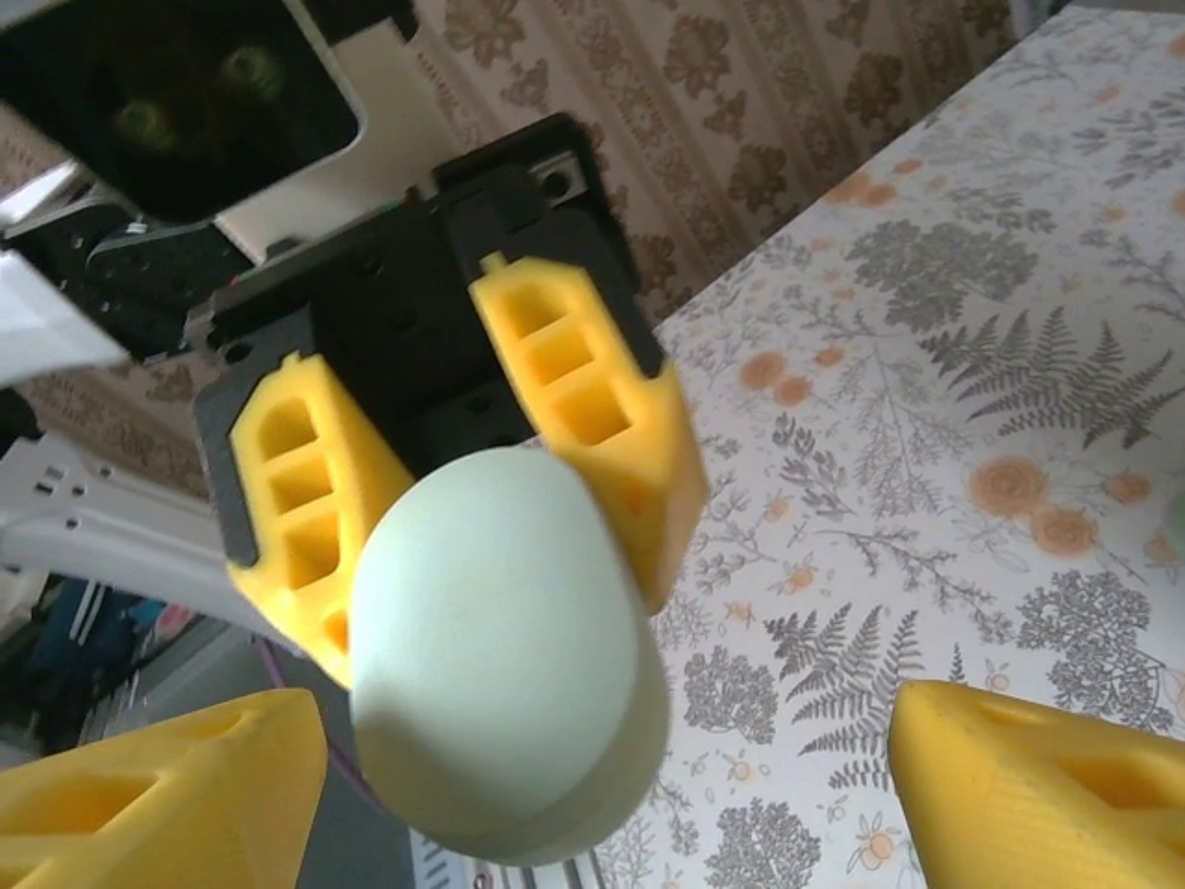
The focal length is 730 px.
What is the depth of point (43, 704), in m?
0.89
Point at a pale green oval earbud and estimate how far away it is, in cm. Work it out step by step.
Location: (511, 712)
Edges: (351, 710), (642, 617)
Span in the image = sqrt((642 - 351)^2 + (710 - 617)^2) = 305 px
Actual span: about 3.9 cm
Distance from the camera = focal length * actual span / span in the image = 730 * 3.9 / 305 = 9.3 cm
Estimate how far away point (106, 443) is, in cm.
67.6
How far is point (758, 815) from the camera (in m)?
0.39
